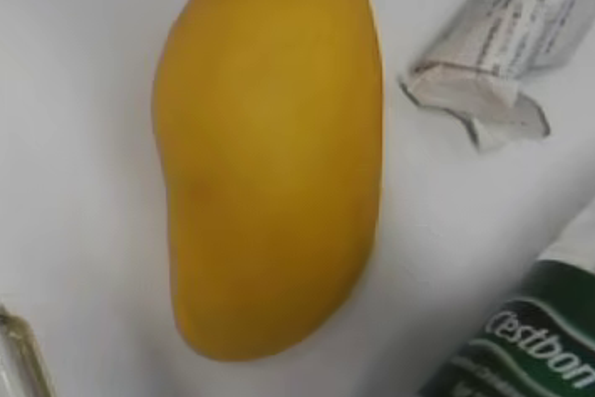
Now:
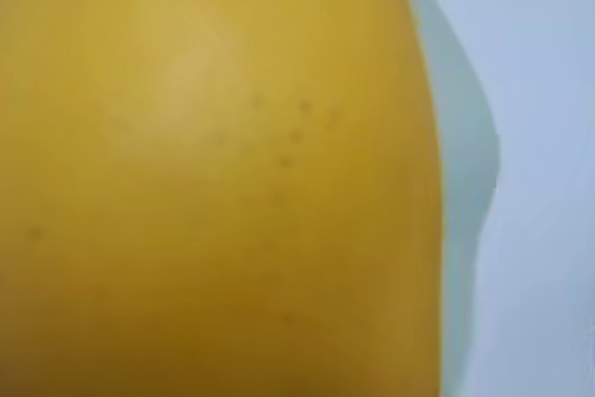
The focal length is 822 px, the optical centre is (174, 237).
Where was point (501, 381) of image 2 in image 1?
out of view
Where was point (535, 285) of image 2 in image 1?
out of view
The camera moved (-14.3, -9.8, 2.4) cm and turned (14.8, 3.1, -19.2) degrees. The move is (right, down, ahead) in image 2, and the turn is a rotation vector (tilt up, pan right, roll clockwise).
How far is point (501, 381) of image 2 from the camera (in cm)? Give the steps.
In image 1: out of view, so can't triangulate
Estimated depth ≈ 25.6 cm
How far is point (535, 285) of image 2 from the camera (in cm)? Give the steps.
In image 1: out of view, so can't triangulate
Estimated depth ≈ 26.7 cm
